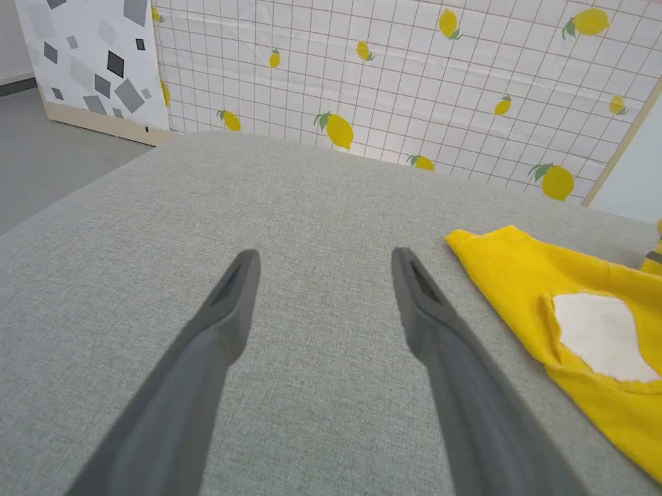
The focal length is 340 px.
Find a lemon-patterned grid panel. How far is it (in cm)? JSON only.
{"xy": [425, 89], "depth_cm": 81.4}
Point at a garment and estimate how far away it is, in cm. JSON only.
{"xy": [632, 344], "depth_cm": 20.7}
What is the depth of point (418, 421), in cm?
17.5
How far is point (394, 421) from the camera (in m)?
0.174
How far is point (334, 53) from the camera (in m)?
0.828
